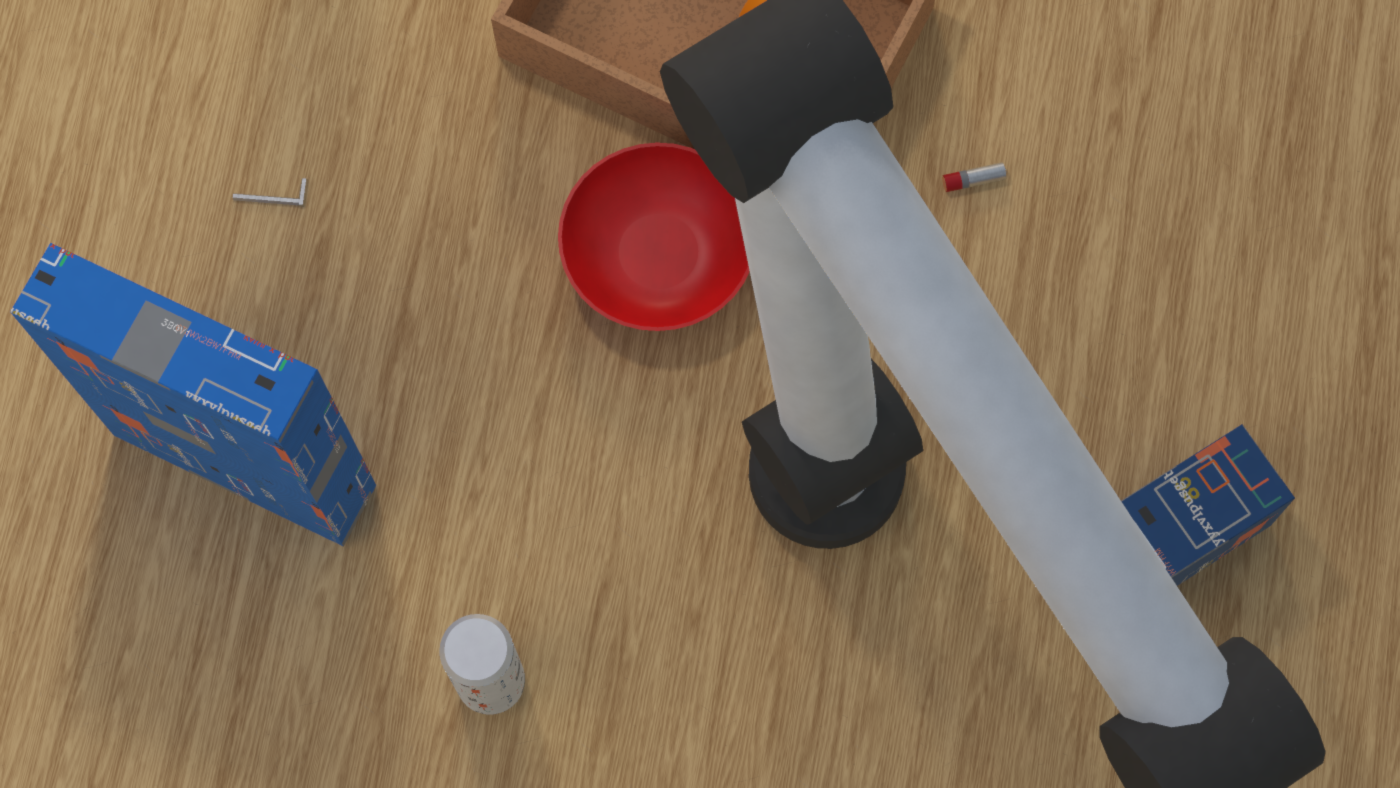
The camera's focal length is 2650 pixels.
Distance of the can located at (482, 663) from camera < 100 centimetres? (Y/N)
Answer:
N
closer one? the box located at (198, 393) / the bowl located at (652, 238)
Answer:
the box
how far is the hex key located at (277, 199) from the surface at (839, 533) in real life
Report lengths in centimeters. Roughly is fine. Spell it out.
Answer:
fifty-three centimetres
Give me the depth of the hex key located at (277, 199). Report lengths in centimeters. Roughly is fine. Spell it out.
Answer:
two hundred fourteen centimetres
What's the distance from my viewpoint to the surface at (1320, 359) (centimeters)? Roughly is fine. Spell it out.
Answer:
two hundred ten centimetres
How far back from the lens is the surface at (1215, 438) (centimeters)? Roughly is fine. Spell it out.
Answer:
two hundred nine centimetres
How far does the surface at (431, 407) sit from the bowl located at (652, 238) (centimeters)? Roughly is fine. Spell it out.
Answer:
twenty-two centimetres
